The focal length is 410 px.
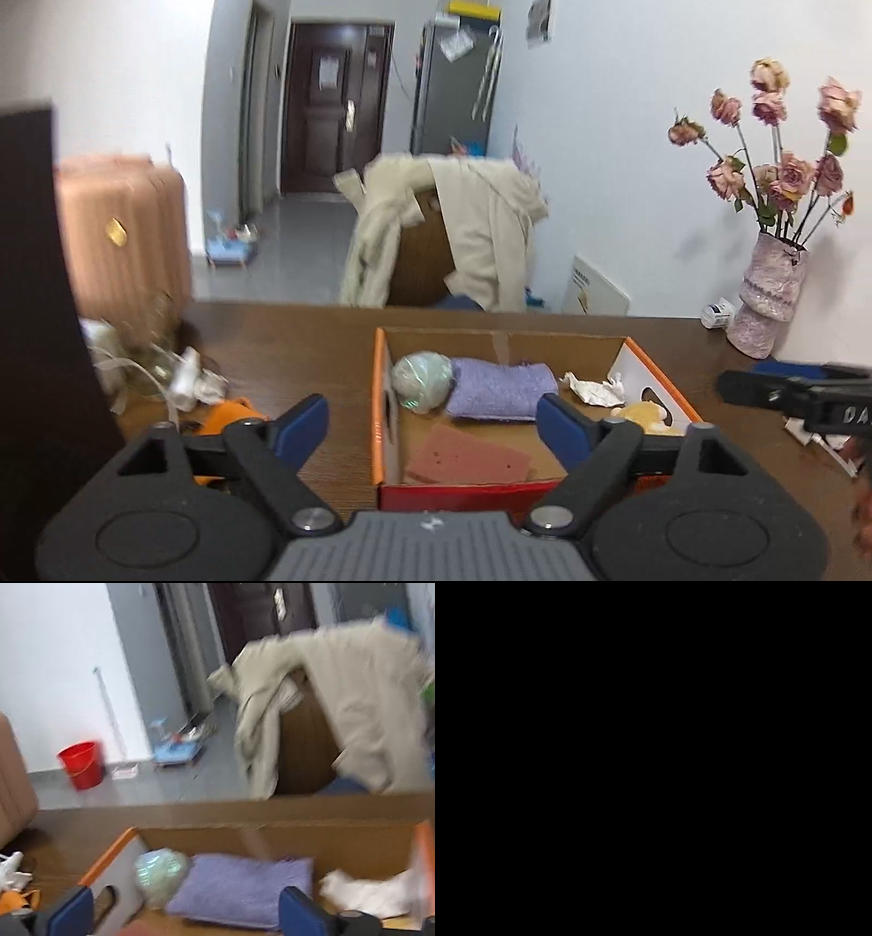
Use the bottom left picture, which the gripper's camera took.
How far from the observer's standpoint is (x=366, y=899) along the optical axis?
353mm

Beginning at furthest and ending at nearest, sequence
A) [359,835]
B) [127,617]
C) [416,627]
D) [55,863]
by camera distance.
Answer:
[127,617] → [416,627] → [55,863] → [359,835]

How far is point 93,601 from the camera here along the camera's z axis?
2.577 meters

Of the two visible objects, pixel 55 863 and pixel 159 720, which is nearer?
pixel 55 863

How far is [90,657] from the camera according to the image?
9.017ft

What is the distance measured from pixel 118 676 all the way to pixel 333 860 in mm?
2592

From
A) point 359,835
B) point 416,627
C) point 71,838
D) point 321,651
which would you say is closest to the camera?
point 359,835

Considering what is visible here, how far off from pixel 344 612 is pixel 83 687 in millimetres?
1955

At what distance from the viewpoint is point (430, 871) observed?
293 millimetres

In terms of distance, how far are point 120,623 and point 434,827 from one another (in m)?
2.632

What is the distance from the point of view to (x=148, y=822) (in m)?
0.621

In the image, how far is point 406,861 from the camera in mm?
372

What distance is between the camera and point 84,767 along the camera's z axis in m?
2.862

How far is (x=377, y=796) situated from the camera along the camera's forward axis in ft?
1.826

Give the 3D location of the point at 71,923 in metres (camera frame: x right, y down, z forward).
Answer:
(-0.040, 0.045, 0.102)

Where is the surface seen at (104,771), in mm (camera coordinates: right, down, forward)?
(-862, 84, 3047)

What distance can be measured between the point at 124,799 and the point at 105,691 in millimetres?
824

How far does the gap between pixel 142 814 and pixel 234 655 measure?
4.222 m

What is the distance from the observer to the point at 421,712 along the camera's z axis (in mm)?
949

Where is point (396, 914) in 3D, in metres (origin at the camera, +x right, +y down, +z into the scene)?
(0.166, 0.137, 0.328)

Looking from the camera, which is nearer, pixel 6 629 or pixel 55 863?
pixel 55 863

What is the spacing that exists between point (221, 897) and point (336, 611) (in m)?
2.732

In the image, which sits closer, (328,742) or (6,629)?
(328,742)
